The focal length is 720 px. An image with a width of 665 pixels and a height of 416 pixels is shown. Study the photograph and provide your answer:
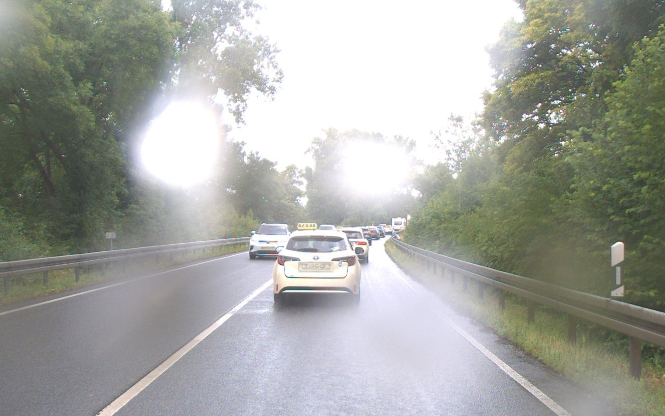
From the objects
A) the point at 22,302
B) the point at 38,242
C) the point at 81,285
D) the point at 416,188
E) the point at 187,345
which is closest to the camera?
the point at 187,345

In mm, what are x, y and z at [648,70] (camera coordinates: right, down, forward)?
(4119, -1698, 9320)

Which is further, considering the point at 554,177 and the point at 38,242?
the point at 38,242

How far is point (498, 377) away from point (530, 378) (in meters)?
0.34

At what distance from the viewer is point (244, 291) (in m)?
16.9

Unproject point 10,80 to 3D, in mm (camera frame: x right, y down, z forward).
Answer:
(-10149, -3832, 22797)

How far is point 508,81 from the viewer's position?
21884mm

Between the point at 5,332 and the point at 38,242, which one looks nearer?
the point at 5,332

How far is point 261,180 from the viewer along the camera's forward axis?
2726 inches

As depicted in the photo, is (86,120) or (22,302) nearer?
(22,302)

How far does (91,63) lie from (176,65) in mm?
3146

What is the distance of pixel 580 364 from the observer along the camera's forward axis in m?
7.40

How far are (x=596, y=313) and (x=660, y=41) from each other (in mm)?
4224

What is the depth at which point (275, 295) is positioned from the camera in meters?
13.5

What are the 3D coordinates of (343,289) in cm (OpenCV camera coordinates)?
(21, 146, 1349)

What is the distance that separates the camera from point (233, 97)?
58.2 metres

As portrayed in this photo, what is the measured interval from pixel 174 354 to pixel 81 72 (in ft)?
56.7

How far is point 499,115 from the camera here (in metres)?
20.9

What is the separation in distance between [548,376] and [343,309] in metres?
6.39

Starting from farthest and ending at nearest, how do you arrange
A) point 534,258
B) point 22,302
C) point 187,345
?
point 534,258, point 22,302, point 187,345

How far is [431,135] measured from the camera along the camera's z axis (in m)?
59.6

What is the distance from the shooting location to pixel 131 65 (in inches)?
1121

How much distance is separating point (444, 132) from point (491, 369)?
5071 cm
